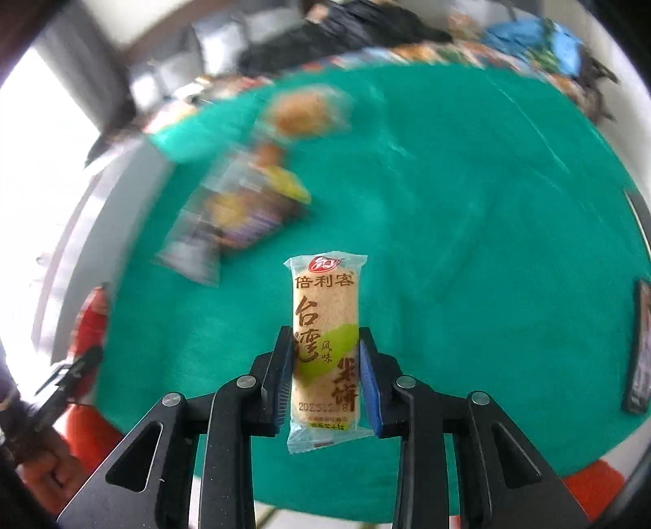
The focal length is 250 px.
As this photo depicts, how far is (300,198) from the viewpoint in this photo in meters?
0.27

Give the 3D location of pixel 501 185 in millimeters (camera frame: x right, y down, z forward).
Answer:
(196, -91, 214)

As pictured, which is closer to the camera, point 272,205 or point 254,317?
point 254,317

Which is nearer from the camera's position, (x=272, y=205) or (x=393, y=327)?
(x=393, y=327)

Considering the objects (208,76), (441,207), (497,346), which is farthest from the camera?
(208,76)

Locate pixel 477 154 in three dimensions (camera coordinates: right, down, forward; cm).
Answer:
(18.8, -13.8, 23.9)

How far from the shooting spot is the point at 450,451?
0.13m

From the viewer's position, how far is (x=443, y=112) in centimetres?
28.3

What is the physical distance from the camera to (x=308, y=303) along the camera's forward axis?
0.379 ft

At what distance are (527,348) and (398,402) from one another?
167mm

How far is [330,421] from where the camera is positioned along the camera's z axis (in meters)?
0.10

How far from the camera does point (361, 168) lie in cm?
26.9

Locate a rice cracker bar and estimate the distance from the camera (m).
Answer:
[326, 326], 0.111 m

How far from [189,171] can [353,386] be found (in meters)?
0.43

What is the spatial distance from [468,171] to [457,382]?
0.22 metres

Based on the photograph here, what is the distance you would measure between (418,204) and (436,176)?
0.05 m

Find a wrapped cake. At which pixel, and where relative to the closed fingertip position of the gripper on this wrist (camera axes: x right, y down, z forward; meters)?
(305, 112), offset (-0.023, -0.237, 0.148)

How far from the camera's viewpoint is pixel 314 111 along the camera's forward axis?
0.908 feet

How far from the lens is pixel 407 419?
6.2 cm
